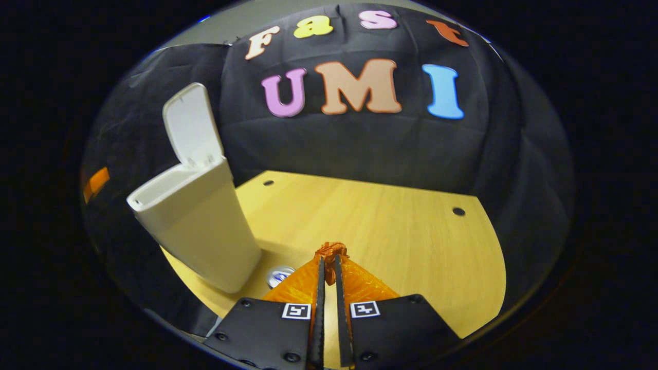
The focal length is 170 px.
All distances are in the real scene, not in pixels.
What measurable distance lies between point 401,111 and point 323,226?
0.598 m

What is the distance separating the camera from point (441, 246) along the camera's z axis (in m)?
0.337

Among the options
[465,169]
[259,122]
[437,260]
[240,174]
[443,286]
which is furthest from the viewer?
[240,174]

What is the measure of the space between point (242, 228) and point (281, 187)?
457 mm

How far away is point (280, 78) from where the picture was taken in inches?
25.35

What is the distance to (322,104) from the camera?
667 millimetres

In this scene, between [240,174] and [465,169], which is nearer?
[465,169]

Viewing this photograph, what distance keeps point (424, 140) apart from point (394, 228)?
457mm

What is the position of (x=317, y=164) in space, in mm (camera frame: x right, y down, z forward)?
(-30, -216, 841)

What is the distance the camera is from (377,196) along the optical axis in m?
0.591

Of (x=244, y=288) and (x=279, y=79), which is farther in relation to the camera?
(x=279, y=79)

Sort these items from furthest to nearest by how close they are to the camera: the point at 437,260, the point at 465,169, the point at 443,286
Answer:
1. the point at 465,169
2. the point at 437,260
3. the point at 443,286

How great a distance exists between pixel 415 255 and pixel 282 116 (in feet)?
2.919

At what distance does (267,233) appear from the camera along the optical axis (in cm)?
45.1

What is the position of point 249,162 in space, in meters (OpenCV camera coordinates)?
(-0.499, -0.300, 1.027)

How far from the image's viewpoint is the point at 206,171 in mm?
188

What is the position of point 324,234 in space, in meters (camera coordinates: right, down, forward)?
(0.002, 0.097, 0.435)

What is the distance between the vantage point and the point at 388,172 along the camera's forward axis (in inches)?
28.08

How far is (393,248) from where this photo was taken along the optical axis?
0.365 m

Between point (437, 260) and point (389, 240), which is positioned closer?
point (437, 260)

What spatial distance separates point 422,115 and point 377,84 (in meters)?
0.240

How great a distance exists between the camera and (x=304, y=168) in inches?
35.01

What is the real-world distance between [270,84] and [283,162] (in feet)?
1.765
